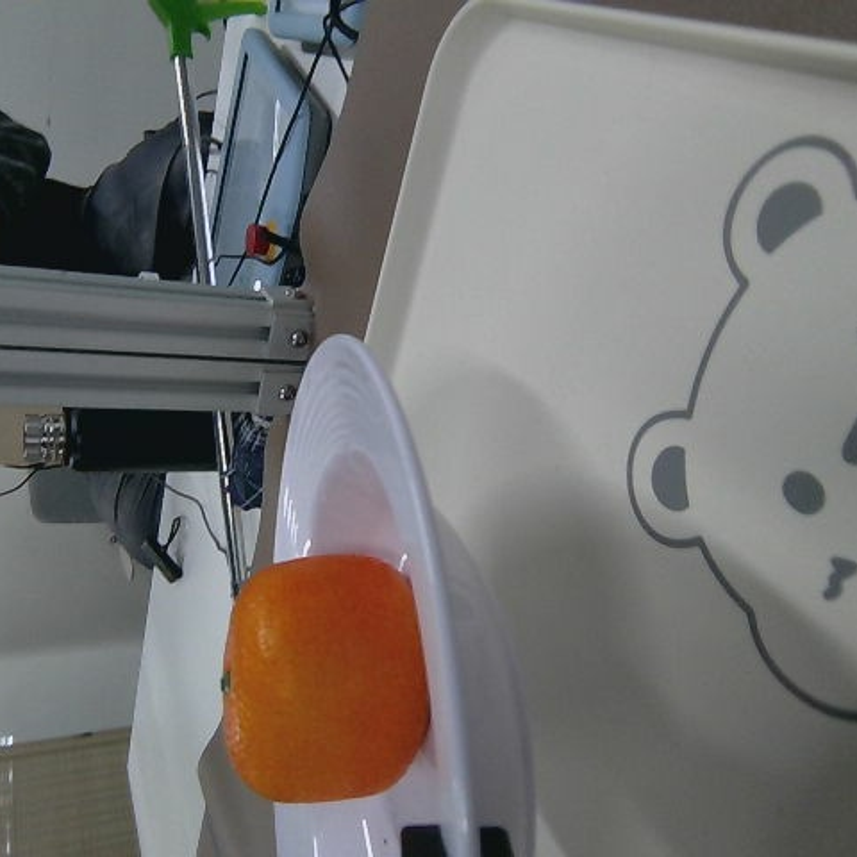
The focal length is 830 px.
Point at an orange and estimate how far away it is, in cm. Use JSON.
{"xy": [325, 679], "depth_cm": 20.1}
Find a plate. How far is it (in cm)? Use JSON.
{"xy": [354, 491], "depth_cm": 26.3}
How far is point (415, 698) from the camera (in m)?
0.206
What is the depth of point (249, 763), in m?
0.205
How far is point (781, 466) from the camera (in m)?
0.186
